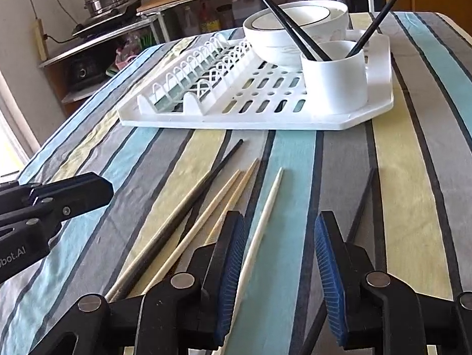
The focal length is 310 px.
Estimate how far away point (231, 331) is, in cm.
17.4
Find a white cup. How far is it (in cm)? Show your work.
Position in the image: (336, 84)
Edges: (305, 81), (366, 73)
Apparent size = sqrt((366 - 305)**2 + (81 - 73)**2) = 62 px
Physical size ~ 6.4 cm
Distance = focal length * physical size / apparent size = 310 * 6.4 / 62 = 32.0 cm
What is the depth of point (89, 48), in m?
1.43
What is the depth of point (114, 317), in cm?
6.6
